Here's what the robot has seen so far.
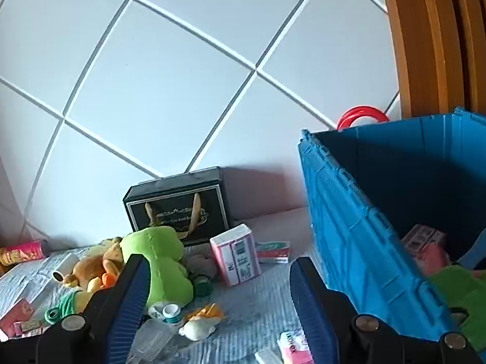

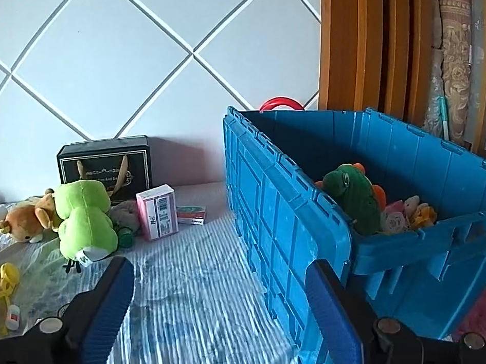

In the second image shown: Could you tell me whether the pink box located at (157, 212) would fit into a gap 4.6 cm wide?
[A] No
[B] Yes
[A] No
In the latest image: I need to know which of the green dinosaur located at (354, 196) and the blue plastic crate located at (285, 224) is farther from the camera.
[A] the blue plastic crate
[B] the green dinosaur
[B] the green dinosaur
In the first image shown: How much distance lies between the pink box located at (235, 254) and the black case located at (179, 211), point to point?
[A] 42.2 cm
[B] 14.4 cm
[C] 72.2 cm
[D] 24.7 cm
[D] 24.7 cm
